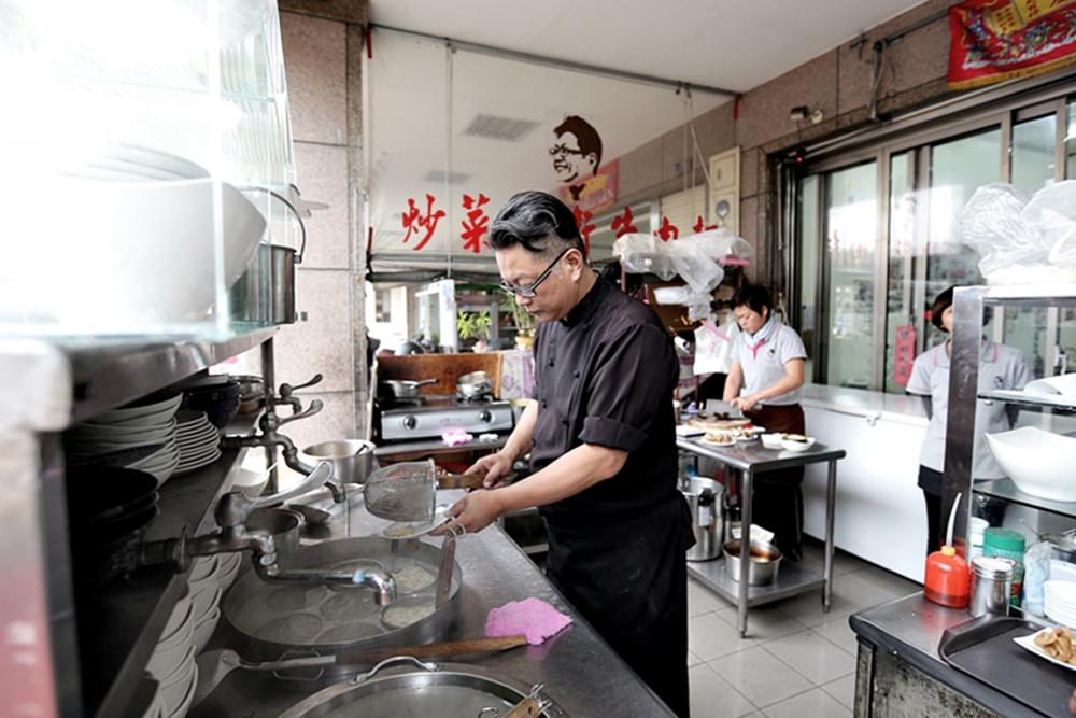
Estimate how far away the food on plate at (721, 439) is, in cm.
347.3
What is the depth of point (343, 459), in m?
2.21
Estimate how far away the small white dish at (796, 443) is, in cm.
325.8
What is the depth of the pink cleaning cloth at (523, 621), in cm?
128.2
